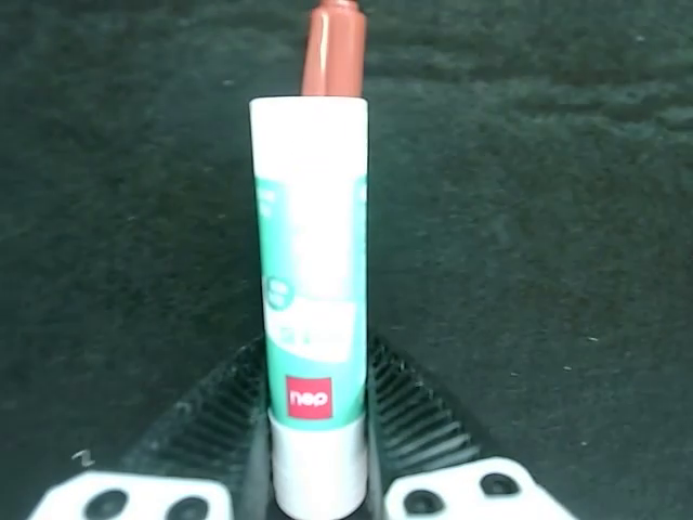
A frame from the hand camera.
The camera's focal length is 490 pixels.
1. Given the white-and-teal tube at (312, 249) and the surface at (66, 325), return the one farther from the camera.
The surface at (66, 325)
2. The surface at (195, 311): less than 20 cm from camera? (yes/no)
Yes
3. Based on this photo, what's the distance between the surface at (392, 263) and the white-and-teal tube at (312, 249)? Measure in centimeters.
3.8 cm
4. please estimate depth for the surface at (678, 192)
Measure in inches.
5.4 in
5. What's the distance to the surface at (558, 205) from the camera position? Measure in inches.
5.3 in
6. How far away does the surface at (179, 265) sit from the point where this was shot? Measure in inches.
5.2 in
